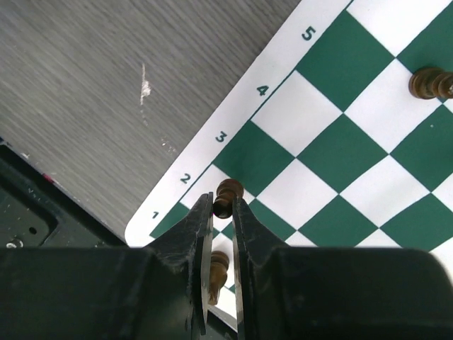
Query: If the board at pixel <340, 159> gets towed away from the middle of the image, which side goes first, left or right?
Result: right
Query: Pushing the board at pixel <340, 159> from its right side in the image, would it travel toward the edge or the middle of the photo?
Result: the middle
